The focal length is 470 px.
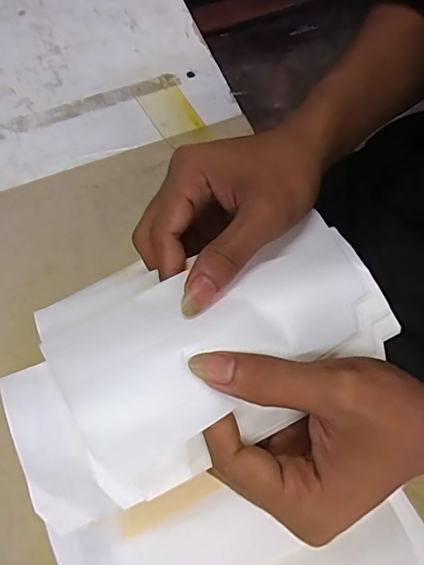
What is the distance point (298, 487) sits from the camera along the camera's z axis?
213 millimetres

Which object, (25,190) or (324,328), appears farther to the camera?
(25,190)

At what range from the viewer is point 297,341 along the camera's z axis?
0.247 meters

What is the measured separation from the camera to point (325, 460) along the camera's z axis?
21.5cm

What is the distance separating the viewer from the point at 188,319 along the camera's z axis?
238 millimetres

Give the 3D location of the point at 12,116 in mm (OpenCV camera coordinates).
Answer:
(-189, -159, 417)

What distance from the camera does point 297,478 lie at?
0.216 metres

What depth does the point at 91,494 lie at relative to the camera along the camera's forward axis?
0.224m

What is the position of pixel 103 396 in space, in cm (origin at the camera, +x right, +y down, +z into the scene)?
(-4.7, 4.6, 20.8)

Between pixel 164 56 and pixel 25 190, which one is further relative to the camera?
pixel 164 56

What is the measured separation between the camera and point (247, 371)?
0.713 feet

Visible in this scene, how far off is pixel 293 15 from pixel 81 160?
50.97 inches

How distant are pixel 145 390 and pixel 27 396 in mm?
55

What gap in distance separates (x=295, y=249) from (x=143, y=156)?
195 millimetres

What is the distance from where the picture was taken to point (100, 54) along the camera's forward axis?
444mm

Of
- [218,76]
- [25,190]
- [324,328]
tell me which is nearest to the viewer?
[324,328]

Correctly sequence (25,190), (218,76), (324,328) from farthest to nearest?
(218,76) > (25,190) > (324,328)

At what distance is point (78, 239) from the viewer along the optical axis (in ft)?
1.239

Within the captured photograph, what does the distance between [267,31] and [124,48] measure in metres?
1.110

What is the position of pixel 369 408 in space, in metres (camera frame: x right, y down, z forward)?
(0.065, 0.050, 0.207)

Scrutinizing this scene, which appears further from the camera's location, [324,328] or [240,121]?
[240,121]

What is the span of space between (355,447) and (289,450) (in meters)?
0.046

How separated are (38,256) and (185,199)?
177 millimetres
